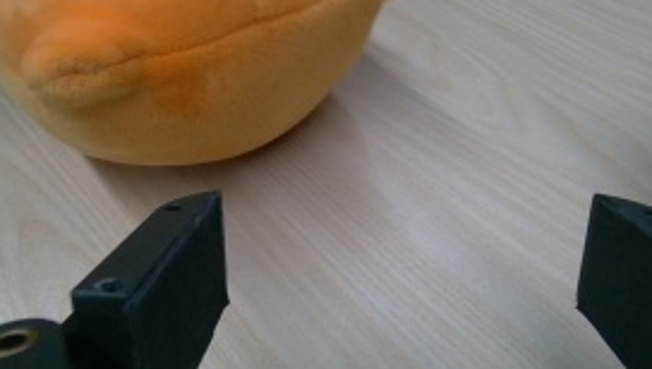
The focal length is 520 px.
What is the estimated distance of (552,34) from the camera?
24.6 cm

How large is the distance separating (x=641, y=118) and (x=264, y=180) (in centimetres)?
15.4

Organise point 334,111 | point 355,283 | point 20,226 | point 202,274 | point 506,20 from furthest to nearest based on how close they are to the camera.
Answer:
point 506,20, point 334,111, point 20,226, point 355,283, point 202,274

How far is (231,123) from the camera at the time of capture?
0.541 feet

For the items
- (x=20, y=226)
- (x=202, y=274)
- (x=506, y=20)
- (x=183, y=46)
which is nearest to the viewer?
(x=202, y=274)

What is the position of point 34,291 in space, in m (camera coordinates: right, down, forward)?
(-0.091, 0.033, 0.167)

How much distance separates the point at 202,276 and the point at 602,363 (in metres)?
0.116

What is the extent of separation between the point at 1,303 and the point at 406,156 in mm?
143

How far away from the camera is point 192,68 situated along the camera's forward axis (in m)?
0.145

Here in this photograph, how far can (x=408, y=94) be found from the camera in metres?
0.221

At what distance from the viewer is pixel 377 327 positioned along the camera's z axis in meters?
0.153

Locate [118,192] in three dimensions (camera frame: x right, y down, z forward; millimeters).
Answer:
(-75, 3, 192)

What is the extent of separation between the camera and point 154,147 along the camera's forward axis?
0.162 m

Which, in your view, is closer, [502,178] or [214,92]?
[214,92]

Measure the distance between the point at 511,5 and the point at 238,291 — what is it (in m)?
0.203

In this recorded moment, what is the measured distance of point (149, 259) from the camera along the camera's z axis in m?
0.074

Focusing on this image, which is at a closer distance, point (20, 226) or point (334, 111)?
point (20, 226)

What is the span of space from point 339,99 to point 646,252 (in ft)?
0.512

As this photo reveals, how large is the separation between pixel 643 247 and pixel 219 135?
0.405ft

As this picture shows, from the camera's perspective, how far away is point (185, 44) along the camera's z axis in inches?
5.58

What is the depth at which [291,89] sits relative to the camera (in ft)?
0.558

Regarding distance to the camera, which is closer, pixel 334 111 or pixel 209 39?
pixel 209 39

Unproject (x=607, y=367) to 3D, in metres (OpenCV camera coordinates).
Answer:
(0.079, 0.051, 0.141)
